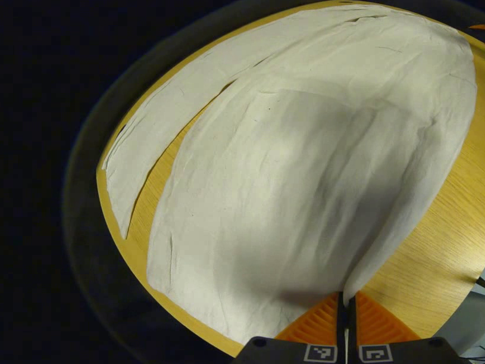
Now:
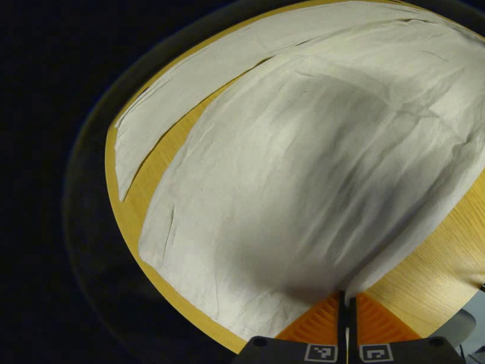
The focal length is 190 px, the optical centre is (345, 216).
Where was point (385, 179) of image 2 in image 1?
[357, 175]
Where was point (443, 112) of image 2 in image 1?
[400, 101]
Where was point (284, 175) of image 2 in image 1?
[262, 189]
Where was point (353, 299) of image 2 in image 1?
[352, 299]
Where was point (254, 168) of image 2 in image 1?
[235, 187]
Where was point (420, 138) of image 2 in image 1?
[383, 130]
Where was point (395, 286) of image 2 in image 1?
[390, 285]
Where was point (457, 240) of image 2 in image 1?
[446, 224]
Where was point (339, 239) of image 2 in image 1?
[324, 241]
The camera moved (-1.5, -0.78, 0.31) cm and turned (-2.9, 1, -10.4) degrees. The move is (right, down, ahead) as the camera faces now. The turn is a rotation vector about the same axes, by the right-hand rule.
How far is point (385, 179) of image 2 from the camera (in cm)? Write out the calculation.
In image 1: (357, 175)
Lens distortion: too large to triangulate
Depth by eye ≈ 12.5 cm
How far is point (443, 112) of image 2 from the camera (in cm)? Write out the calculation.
In image 1: (400, 101)
Lens distortion: too large to triangulate
Depth by eye ≈ 12.4 cm
